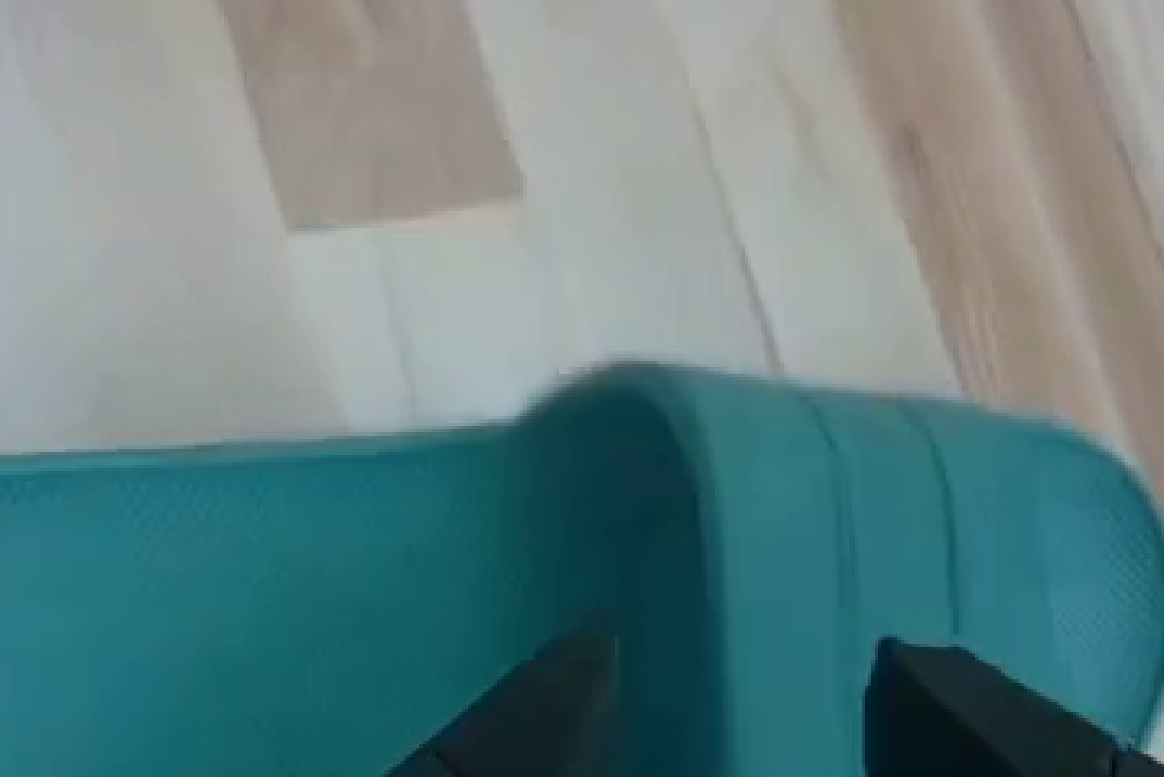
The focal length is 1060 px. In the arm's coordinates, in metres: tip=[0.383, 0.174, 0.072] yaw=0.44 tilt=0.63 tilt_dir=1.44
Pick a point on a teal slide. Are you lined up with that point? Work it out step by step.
Teal slide: pixel (34, 661)
Where the gripper would land, going straight down: (514, 643)
Offset right in the picture ~ -0.074 m
Offset up in the picture ~ -0.003 m
Picture right, in the arm's axes = (cos(yaw), sin(yaw)) = (cos(0.44), sin(0.44)) = (0.905, 0.426)
Picture up, in the arm's axes = (-sin(yaw), cos(yaw)) = (-0.426, 0.905)
Move = offset right * picture right + offset up * picture up = -0.074 * (0.905, 0.426) + (-0.003) * (-0.426, 0.905) = (-0.066, -0.034) m
Target = tip + move = (0.383, 0.174) + (-0.066, -0.034) = (0.317, 0.140) m
Distance to move = sqrt((-0.066)**2 + (-0.034)**2) = 0.074 m
Lined up (within 0.02 m)? 0.074 >= 0.02, so no
